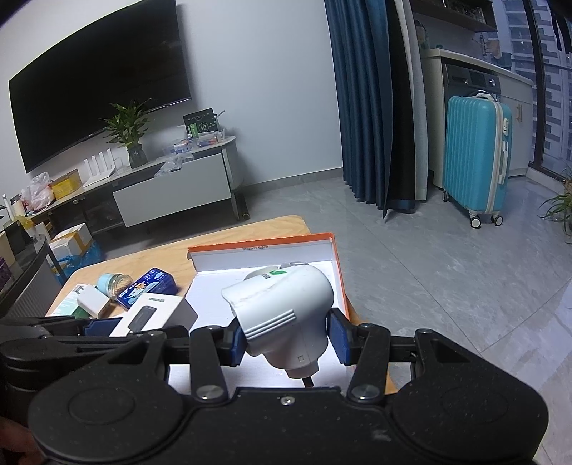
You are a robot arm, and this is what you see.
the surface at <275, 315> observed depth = 4.5 inches.
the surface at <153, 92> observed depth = 46.9 inches.
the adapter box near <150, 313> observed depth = 7.1 inches.
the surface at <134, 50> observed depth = 39.8 inches.
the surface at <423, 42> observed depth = 44.3 inches.
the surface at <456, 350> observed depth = 2.8 inches.
